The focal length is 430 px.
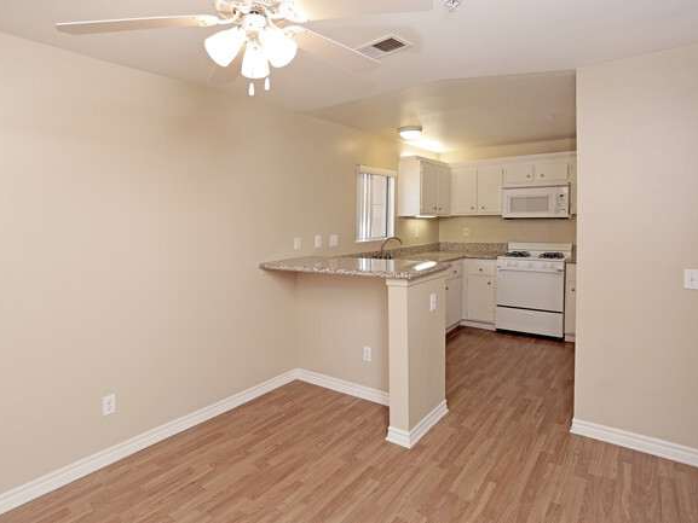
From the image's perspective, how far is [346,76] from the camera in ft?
9.07

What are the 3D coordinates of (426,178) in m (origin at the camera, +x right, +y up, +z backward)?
(0.95, 1.02, -5.24)

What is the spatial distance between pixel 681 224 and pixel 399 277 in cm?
161

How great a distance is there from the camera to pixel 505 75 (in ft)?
9.12

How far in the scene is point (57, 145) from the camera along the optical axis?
2.27m

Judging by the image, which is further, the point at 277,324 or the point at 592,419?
the point at 277,324

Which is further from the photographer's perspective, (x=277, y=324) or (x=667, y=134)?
(x=277, y=324)

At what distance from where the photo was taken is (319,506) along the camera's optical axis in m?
2.12

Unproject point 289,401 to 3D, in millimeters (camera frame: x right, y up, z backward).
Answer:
(-463, -1096, -3333)

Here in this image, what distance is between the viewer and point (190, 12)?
6.19ft

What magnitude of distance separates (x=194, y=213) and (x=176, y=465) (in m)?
1.59

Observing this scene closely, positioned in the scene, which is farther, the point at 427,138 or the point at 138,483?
the point at 427,138

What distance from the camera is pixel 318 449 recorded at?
2.64m

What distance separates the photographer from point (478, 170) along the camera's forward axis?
221 inches

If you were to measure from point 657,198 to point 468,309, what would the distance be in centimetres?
314

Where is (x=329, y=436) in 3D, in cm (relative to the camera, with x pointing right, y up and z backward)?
(-13, -115, -280)

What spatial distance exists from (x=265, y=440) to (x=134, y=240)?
1505mm

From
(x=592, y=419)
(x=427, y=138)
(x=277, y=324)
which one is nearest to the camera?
(x=592, y=419)

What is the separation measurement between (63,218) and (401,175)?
12.3 feet

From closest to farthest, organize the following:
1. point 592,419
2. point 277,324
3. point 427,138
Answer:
point 592,419 < point 277,324 < point 427,138

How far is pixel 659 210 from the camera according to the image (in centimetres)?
246

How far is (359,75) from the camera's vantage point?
2.75 meters

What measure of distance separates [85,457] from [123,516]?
0.56 meters
